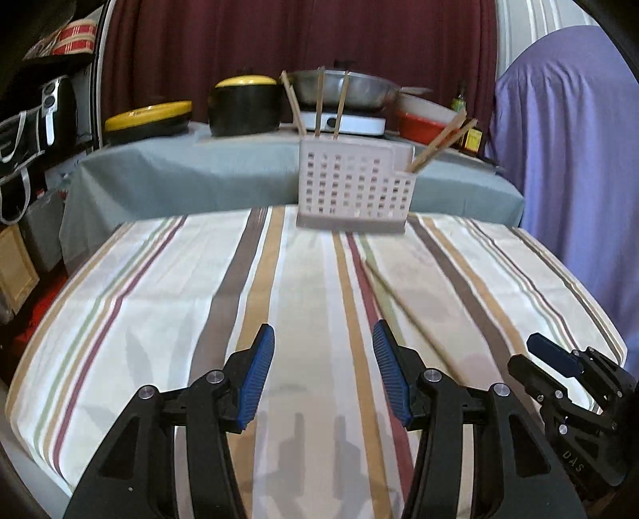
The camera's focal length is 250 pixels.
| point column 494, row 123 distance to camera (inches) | 27 |
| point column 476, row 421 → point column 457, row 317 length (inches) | 8 |
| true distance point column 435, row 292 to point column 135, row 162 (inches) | 27 |
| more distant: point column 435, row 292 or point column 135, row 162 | point column 135, row 162 |
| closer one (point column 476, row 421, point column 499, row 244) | point column 476, row 421 |
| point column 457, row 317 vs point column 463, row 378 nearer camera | point column 463, row 378 |
